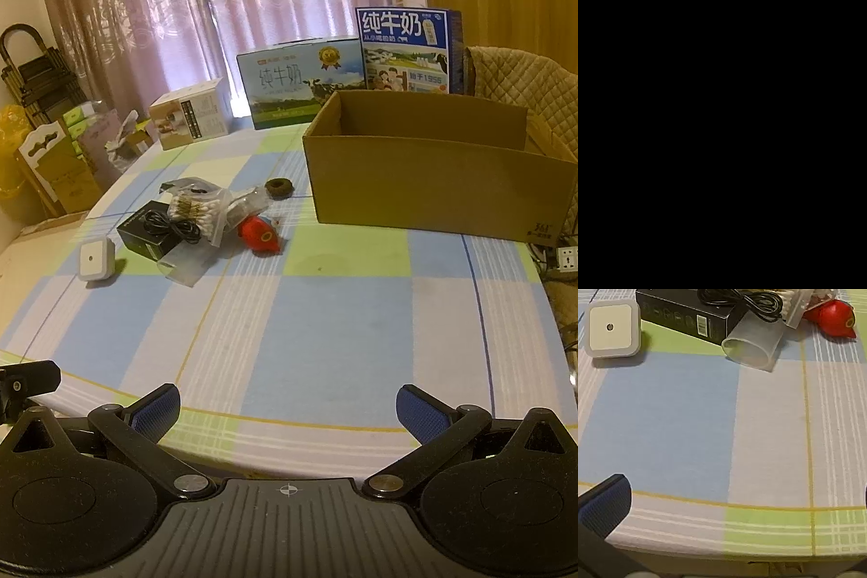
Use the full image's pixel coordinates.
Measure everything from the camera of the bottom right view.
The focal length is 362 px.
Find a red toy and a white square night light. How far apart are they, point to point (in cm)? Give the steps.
Red toy: pixel (834, 318), depth ≈ 40.0 cm
White square night light: pixel (612, 330), depth ≈ 37.1 cm
Offset across the image ≈ 24.8 cm
Depth offset = 40.0 - 37.1 = 2.9 cm
Straight-line distance = sqrt(offset across the image^2 + depth offset^2) = sqrt(24.8^2 + 2.9^2) = 25.0 cm
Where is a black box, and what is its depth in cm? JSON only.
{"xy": [689, 303], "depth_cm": 39.3}
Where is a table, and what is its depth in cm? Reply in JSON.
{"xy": [711, 422], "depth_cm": 34.3}
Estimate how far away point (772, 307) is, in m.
0.382
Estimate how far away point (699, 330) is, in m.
0.407
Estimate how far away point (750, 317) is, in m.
0.399
